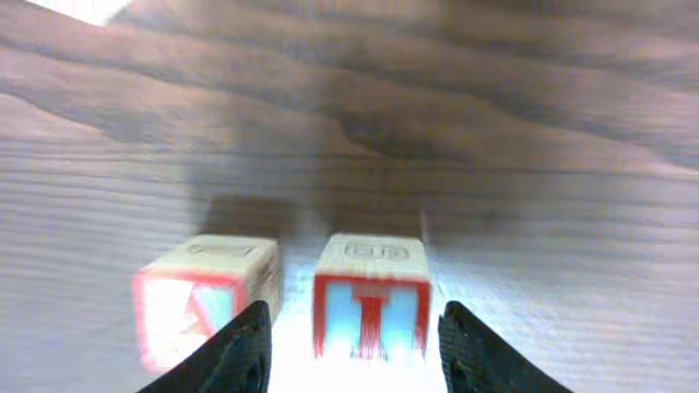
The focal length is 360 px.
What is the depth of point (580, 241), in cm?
11.1
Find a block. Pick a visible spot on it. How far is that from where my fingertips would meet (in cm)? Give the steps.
Where the fingertips would meet: at (348, 322), depth ≈ 9.5 cm
Block: at (372, 272), depth ≈ 8.8 cm
Ahead = object depth − fingertip depth = 8.8 − 9.5 = -0.7 cm
Right of the fingertips ≈ 0.6 cm
Down from the fingertips ≈ -1.5 cm
Total distance = √(ahead² + right² + down²) = √((-0.7)² + 0.6² + (-1.5)²) = 1.8 cm
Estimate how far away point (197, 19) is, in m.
0.108
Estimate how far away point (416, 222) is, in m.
0.114
